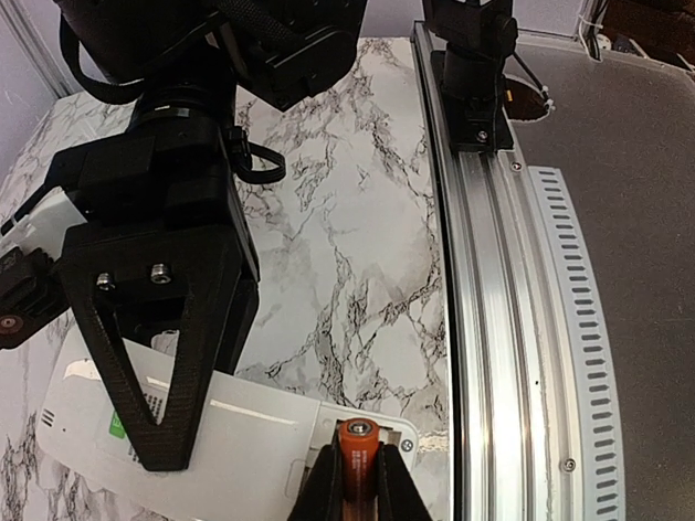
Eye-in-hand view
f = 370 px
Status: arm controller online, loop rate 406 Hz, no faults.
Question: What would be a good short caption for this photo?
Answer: A black robot arm and gripper work with a white device and an orange-red battery on a marble-patterned table.

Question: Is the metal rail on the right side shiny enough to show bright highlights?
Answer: Yes, it has bright highlights

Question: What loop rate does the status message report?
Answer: 406 Hz

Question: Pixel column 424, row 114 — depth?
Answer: 39.4 centimeters

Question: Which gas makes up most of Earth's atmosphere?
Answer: Nitrogen

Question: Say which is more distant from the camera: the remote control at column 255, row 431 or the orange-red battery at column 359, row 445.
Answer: the remote control

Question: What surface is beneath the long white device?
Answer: The white device is above a white tabletop with grey marble veining.

